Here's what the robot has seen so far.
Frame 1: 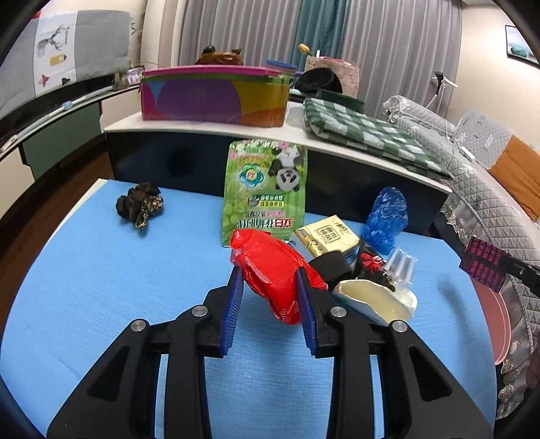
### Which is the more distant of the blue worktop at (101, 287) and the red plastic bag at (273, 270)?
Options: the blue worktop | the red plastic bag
the blue worktop

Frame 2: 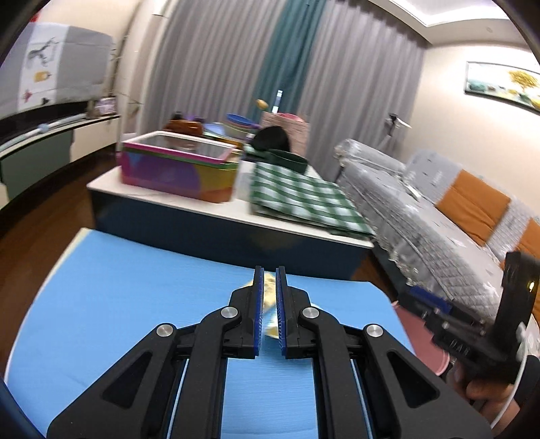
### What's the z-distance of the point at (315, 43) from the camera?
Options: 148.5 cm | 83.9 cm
148.5 cm

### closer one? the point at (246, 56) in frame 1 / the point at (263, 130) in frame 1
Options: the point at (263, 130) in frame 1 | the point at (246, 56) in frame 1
the point at (263, 130) in frame 1

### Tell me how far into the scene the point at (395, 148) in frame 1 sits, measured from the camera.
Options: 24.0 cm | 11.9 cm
24.0 cm

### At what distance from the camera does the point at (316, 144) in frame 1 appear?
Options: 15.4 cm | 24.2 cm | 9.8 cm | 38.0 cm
24.2 cm

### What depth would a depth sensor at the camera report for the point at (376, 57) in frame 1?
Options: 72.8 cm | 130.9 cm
130.9 cm

